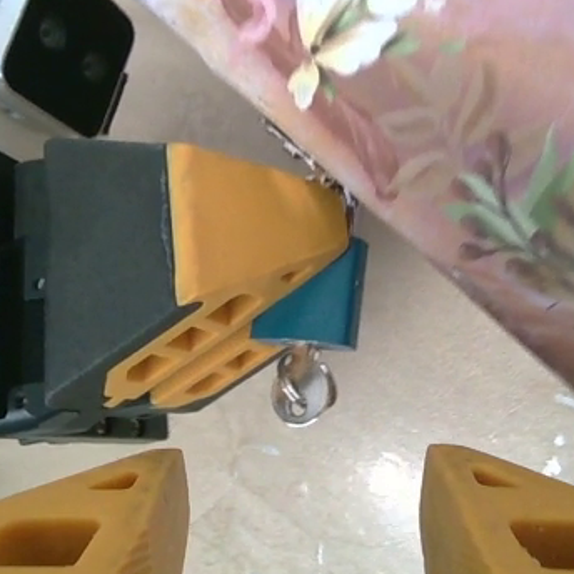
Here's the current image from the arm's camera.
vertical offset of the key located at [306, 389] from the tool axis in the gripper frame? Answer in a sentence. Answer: In the end effector's frame, the vertical correction needed to align with the key located at [306, 389] is 22mm down.
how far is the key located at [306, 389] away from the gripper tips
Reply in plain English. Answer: Straight-line range from the fingertips to the key located at [306, 389]: 51mm.
